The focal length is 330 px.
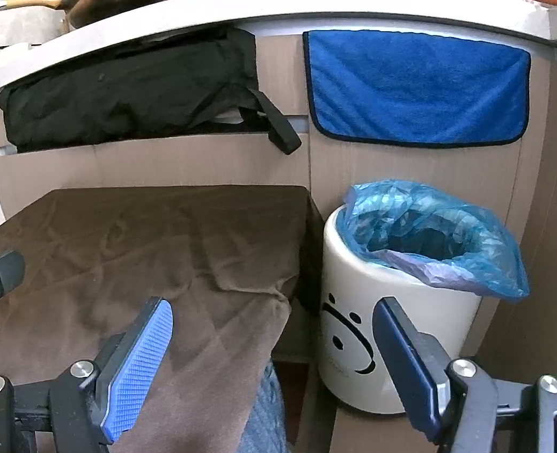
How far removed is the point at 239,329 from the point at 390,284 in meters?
0.159

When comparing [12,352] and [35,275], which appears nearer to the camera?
[12,352]

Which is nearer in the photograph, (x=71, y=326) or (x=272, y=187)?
(x=71, y=326)

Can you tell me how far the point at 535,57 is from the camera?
1.174 ft

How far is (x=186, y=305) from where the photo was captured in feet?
1.001

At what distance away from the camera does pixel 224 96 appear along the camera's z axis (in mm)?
494

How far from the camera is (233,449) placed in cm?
18.2

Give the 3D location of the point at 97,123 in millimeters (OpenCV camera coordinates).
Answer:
(-347, -196, 545)

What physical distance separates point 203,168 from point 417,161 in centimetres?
36.5

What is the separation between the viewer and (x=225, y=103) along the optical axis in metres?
0.498

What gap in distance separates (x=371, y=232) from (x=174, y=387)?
0.370 metres

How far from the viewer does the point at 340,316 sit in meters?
0.398

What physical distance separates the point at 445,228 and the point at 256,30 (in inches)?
16.44

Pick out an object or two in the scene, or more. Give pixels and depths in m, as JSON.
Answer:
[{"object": "blue plastic liner", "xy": [435, 236], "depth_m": 0.470}]

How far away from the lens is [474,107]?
0.415 metres

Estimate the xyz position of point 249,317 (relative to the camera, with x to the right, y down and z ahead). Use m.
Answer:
(-0.026, 0.082, 0.290)

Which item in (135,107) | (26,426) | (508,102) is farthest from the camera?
(135,107)

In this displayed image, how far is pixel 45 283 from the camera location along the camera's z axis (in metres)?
0.336
